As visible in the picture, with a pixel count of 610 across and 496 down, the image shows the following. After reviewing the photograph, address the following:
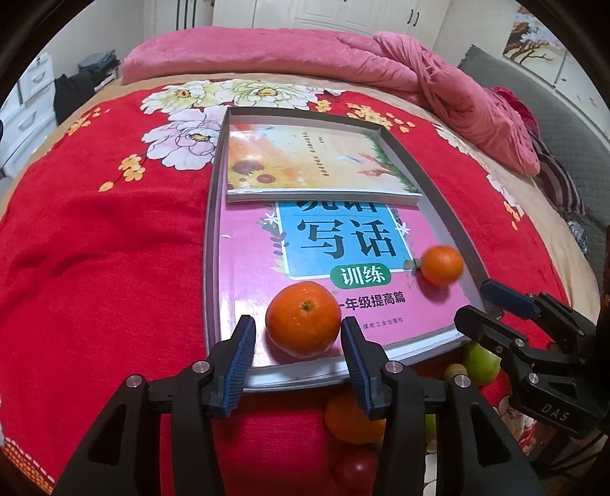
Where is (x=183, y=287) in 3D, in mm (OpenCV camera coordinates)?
(-79, 18, 143)

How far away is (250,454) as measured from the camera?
0.10m

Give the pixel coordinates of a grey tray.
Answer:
(213, 229)

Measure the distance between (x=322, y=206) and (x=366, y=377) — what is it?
15.9 centimetres

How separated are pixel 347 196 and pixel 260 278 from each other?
11.4cm

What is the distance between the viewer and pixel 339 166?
0.23 m

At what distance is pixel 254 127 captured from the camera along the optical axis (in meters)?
0.25

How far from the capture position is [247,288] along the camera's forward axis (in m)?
0.15

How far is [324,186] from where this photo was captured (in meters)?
0.20

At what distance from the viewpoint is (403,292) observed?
0.17 metres

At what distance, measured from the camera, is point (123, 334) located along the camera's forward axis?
0.383 ft

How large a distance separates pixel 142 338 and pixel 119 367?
1.05 inches

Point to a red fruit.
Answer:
(357, 469)

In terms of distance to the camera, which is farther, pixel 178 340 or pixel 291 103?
pixel 291 103

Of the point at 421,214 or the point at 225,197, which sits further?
the point at 421,214

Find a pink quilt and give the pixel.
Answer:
(342, 57)

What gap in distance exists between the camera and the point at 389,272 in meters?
0.18

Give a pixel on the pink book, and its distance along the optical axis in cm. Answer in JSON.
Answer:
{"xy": [251, 268], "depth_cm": 15.9}

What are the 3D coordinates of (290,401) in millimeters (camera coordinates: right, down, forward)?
(-6, 81, 119)

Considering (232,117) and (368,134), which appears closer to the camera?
(232,117)

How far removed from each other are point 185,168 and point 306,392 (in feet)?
0.71
